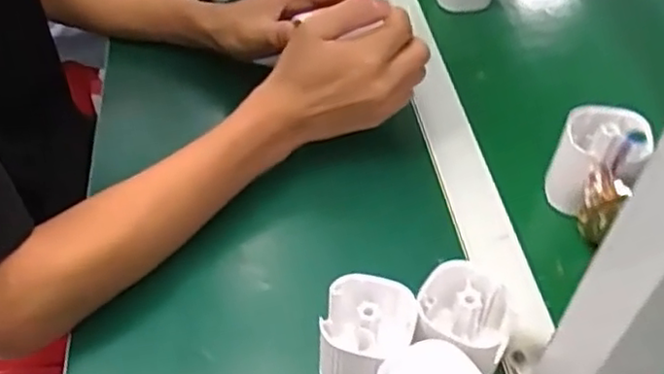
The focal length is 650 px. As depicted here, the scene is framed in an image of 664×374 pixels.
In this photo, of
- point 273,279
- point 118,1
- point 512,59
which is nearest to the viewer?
point 273,279

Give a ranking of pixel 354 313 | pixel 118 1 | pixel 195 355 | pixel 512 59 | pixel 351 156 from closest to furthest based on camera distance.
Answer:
pixel 354 313, pixel 195 355, pixel 351 156, pixel 118 1, pixel 512 59

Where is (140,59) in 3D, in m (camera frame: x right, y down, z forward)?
(-0.208, -0.136, 0.691)

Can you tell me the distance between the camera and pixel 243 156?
0.50 m

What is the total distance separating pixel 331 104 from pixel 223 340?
0.664ft

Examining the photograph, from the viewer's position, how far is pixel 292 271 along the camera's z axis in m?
0.50

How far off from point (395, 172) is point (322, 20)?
5.35 inches

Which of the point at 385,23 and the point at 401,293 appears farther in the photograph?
the point at 385,23

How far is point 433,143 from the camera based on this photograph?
1.877 ft

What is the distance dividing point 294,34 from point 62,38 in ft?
2.53

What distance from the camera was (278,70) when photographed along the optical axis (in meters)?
0.53

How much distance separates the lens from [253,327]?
459mm

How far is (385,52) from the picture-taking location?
0.54 meters

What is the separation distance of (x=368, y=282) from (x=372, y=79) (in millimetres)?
179

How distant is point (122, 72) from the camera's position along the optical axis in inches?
26.95

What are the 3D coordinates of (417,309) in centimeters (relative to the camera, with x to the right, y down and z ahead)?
(4.9, 7.4, 39.3)

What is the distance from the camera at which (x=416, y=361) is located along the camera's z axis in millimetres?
371

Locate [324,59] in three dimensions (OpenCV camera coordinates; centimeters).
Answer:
(-0.9, -9.5, 51.1)

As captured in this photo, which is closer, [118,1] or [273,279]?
[273,279]

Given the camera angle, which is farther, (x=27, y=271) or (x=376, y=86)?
(x=376, y=86)

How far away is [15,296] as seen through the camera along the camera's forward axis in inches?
15.33

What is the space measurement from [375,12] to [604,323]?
0.30 meters

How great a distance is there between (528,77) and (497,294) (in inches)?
17.62
